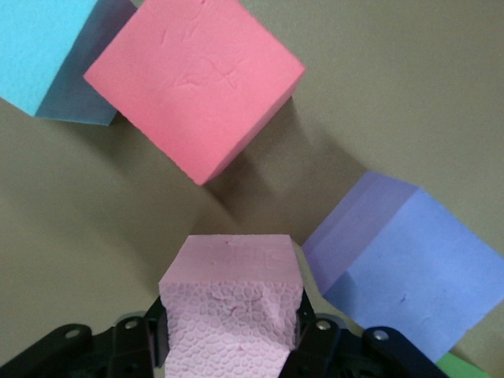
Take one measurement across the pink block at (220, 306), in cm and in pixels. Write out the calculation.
Real span ≈ 5.4 cm
Edges: (164, 306), (298, 306)
Apparent span = 298 - 164 = 134 px
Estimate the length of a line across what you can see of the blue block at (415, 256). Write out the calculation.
Real span ≈ 5.9 cm
Edges: (358, 324), (451, 215)
Apparent span = √((451 - 358)² + (324 - 215)²) = 143 px
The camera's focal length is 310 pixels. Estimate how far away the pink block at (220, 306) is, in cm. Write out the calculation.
Depth = focal length × real span / apparent span = 310 × 5.4 / 134 = 12.5 cm
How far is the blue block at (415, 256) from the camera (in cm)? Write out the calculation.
Depth = focal length × real span / apparent span = 310 × 5.9 / 143 = 12.8 cm
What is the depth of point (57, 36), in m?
0.11
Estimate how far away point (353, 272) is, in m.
0.13
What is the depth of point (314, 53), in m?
0.17
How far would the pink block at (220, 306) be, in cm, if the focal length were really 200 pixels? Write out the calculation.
Depth = focal length × real span / apparent span = 200 × 5.4 / 134 = 8.1 cm
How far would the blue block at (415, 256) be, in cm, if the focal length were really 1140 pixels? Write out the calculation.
Depth = focal length × real span / apparent span = 1140 × 5.9 / 143 = 47.0 cm
